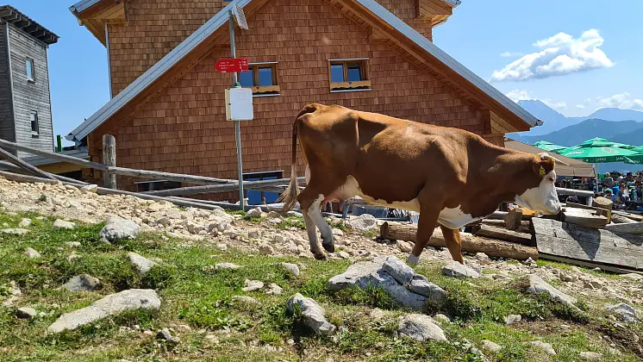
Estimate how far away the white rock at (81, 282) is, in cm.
541.4
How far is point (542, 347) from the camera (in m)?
4.992
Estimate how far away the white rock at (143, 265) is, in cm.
580.1
